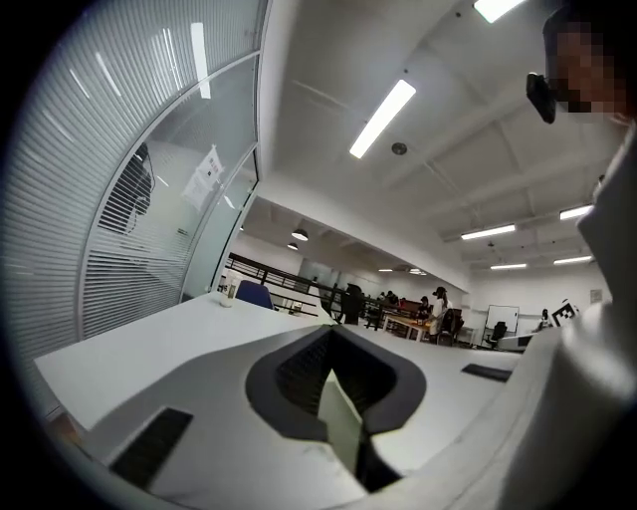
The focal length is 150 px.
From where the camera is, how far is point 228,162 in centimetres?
113.6

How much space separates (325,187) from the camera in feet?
9.348

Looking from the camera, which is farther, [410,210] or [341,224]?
[410,210]

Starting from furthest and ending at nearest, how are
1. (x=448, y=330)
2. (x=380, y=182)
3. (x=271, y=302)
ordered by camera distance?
1. (x=380, y=182)
2. (x=448, y=330)
3. (x=271, y=302)

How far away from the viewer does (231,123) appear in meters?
0.842

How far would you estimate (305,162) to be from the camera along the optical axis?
273.9 centimetres

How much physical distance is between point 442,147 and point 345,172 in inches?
75.33

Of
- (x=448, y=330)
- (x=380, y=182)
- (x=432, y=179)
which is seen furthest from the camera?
(x=380, y=182)

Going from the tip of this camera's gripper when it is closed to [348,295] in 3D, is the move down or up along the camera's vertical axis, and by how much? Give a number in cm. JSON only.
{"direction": "down", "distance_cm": 64.9}

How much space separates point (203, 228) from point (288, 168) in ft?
6.604

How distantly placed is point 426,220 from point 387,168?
6.576 feet

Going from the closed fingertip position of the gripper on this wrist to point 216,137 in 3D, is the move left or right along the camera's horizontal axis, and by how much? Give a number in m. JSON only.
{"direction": "left", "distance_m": 0.825}

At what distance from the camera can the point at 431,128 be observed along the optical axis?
5.404ft

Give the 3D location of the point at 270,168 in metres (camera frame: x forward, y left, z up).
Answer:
(2.381, 1.028, 1.446)

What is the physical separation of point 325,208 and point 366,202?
38.42 inches

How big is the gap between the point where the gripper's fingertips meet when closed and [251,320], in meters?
0.731

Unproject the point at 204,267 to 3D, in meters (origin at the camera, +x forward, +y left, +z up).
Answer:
(1.541, 1.523, -0.212)

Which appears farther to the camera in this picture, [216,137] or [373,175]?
[373,175]

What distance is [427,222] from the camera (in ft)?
12.437

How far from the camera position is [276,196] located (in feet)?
8.172

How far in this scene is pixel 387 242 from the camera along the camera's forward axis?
3.258 metres

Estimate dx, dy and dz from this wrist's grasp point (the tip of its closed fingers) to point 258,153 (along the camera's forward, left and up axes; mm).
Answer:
(1510, 897, 1280)

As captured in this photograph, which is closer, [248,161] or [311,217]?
[248,161]

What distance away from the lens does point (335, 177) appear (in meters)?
2.930

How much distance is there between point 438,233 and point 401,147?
3.689 metres

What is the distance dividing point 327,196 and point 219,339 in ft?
9.252

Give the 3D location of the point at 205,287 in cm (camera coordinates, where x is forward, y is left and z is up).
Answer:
(173.4, 171.8, -52.1)
